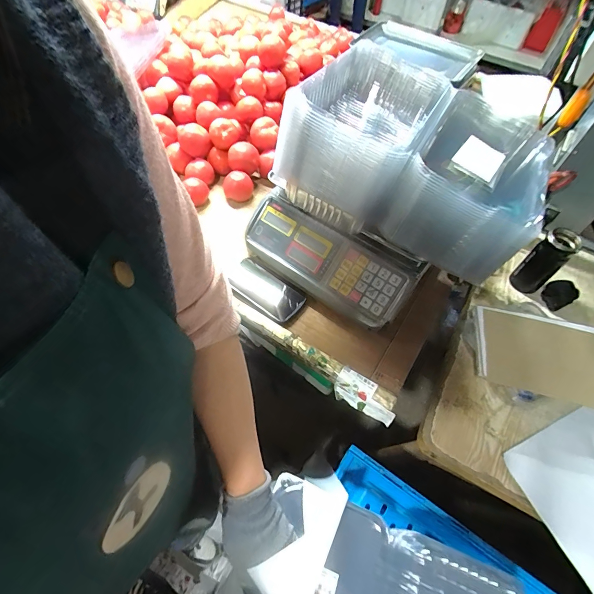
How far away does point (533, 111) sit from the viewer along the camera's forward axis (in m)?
1.056

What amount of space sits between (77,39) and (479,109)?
1.951 ft

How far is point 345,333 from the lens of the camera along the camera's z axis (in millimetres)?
610

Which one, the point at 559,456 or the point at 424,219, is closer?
the point at 424,219

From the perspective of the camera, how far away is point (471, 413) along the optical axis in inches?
23.60

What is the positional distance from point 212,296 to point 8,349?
16.9 cm

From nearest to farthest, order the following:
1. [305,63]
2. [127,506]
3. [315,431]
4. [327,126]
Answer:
1. [127,506]
2. [327,126]
3. [305,63]
4. [315,431]

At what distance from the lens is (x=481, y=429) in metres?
0.585

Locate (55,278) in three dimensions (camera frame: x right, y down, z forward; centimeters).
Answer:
(-10.9, -0.8, 15.3)

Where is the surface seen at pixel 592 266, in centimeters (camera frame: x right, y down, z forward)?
(69.7, -7.1, 80.3)

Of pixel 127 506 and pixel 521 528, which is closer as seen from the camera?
pixel 127 506

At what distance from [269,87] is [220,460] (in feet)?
2.806

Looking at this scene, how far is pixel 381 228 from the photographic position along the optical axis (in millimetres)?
530

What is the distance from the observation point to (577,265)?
2.580 feet

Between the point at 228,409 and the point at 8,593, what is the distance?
0.761 feet

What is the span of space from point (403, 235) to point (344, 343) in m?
0.210

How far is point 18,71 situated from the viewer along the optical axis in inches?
5.67

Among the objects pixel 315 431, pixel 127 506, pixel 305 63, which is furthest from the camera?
pixel 315 431

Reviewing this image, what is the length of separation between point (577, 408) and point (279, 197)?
0.656 meters

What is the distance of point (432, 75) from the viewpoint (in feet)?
1.848

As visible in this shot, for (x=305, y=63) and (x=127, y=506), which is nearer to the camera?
(x=127, y=506)

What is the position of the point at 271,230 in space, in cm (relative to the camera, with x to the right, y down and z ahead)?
(-5.0, -12.9, 66.5)

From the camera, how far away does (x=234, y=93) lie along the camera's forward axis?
84.7 cm
